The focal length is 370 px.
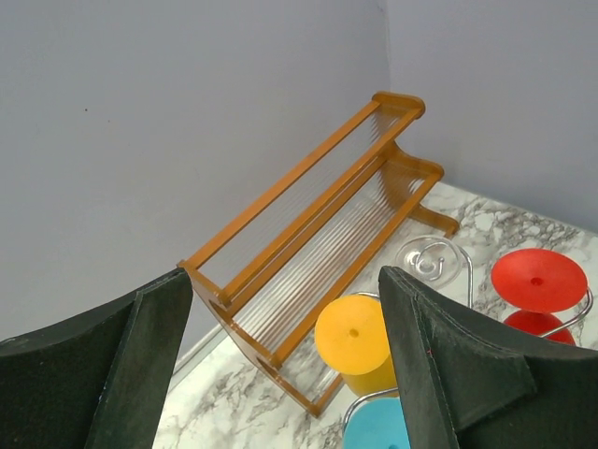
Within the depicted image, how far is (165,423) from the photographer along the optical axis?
668 mm

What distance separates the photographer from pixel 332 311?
0.361m

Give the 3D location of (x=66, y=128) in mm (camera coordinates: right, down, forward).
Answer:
(-298, -127, 459)

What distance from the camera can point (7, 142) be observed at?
0.423 meters

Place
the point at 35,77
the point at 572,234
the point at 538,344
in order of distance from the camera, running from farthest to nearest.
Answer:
1. the point at 572,234
2. the point at 35,77
3. the point at 538,344

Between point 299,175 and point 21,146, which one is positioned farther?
point 299,175

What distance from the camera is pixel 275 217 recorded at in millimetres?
655

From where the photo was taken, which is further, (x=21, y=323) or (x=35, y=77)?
(x=21, y=323)

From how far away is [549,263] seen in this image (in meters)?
0.340

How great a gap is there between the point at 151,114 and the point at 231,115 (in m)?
0.137

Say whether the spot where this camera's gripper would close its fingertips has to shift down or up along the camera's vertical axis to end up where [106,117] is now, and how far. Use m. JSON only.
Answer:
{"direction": "up", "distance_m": 0.168}

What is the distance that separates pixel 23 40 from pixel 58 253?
0.880 ft

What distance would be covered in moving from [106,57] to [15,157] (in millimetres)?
165

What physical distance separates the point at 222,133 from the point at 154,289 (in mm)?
547

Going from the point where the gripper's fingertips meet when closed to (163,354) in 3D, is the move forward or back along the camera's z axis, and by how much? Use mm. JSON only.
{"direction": "back", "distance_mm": 32}

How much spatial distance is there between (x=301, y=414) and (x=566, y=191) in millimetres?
705

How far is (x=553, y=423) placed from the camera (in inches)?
2.12

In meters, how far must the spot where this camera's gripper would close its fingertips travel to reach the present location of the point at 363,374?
0.213

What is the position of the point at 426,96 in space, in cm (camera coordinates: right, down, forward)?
(29.1, -31.1, 85.4)

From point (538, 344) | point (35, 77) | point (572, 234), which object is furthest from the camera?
point (572, 234)

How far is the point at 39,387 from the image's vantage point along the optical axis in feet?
0.206

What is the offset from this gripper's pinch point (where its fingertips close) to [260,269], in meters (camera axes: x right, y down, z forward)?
(-0.048, 0.035, 0.334)

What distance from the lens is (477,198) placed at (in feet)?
2.836

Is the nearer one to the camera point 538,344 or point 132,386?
point 538,344

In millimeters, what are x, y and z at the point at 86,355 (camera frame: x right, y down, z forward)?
(-46, 27, 77)

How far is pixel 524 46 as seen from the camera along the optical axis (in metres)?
0.651

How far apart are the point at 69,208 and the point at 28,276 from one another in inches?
4.25
